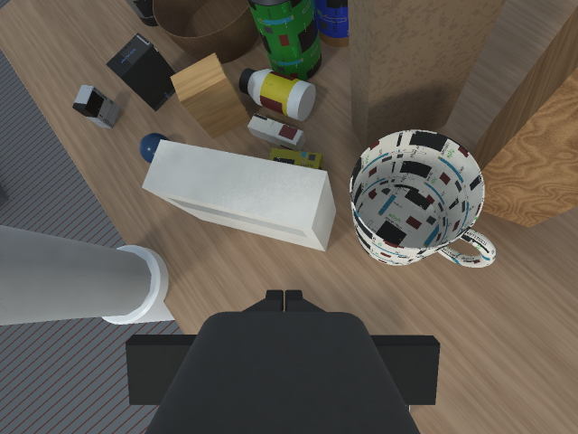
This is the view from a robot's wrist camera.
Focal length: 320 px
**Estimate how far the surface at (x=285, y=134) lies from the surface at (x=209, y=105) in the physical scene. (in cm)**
9.1 cm.

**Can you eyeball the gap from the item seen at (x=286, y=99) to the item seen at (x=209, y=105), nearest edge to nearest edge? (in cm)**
0.4 cm.

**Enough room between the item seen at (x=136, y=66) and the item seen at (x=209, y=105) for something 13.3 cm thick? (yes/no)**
No.

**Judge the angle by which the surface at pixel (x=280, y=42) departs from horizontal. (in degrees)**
90 degrees.

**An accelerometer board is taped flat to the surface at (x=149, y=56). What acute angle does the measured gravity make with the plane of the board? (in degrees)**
1 degree.

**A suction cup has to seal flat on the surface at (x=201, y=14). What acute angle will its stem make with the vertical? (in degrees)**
1 degree.

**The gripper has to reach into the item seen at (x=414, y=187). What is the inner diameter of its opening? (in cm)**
8.8 cm.

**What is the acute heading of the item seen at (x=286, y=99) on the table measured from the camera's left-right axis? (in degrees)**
29 degrees.

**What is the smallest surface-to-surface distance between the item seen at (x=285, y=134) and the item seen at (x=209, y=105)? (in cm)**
1.3 cm.

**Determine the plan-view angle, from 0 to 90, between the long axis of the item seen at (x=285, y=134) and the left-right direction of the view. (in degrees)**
28 degrees.

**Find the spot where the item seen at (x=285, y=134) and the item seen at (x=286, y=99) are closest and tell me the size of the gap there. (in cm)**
1.3 cm.

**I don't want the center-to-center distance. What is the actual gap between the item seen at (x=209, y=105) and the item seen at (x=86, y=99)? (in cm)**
13.5 cm.

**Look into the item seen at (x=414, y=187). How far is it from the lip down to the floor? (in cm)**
11.4 cm.

